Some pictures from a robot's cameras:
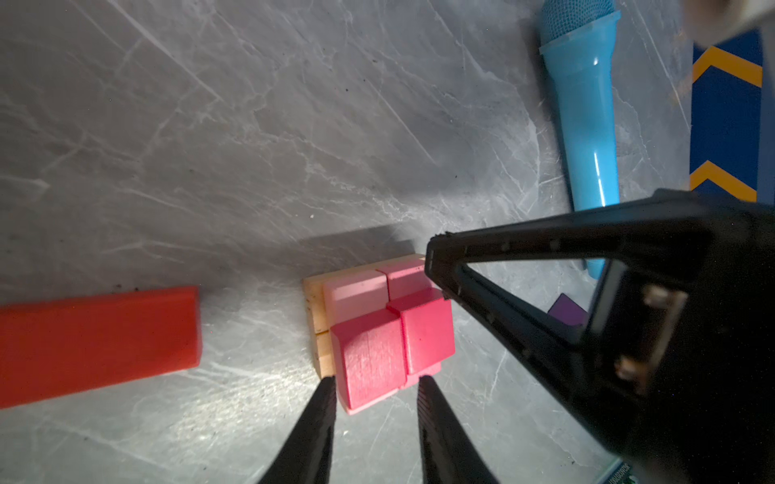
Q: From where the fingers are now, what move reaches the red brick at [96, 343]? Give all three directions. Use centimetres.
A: 10.1 centimetres to the left, 1.1 centimetres up, 1.2 centimetres forward
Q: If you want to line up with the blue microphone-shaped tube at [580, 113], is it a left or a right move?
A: Right
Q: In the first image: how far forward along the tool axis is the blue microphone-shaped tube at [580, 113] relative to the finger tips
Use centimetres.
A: 17.0 centimetres
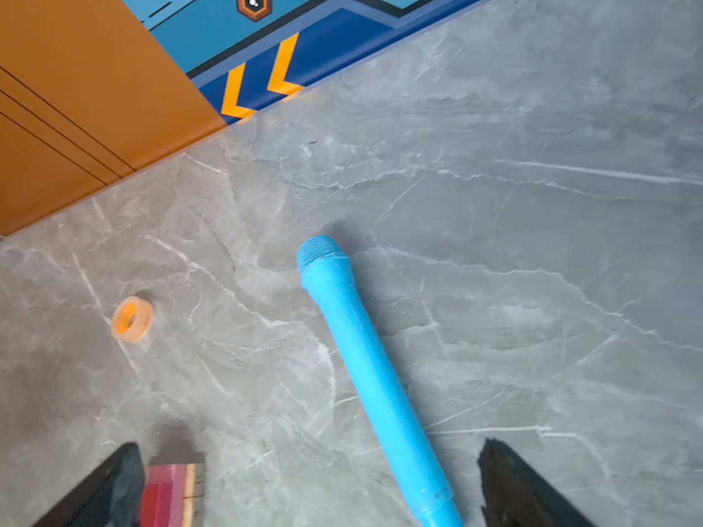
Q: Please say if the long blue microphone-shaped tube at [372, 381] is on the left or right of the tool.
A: Right
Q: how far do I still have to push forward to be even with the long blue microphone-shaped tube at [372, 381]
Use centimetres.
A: 14.1 centimetres
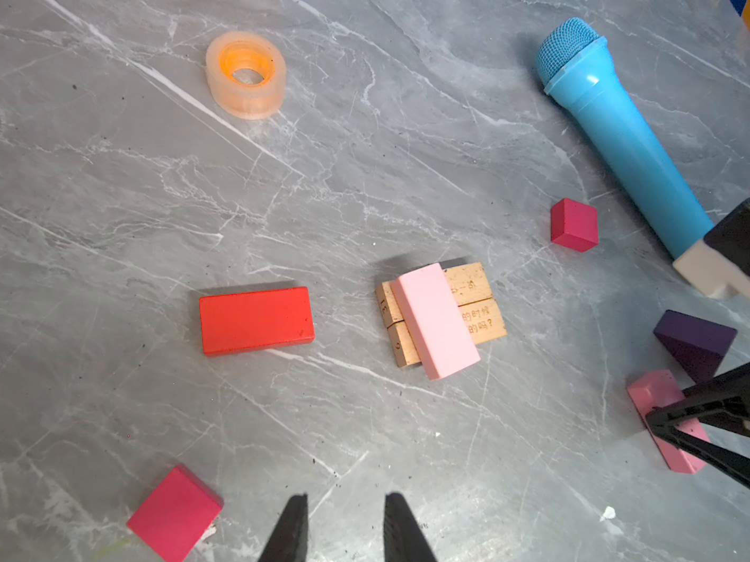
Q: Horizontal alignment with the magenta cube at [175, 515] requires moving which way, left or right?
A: Left
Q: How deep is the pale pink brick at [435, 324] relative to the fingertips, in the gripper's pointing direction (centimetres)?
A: 12.0 centimetres
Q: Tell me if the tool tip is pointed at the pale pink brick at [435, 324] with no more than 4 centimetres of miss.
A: No
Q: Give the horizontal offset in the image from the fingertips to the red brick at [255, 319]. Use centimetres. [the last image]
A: 4.9 centimetres to the left
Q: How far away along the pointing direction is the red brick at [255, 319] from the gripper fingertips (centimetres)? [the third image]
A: 11.5 centimetres
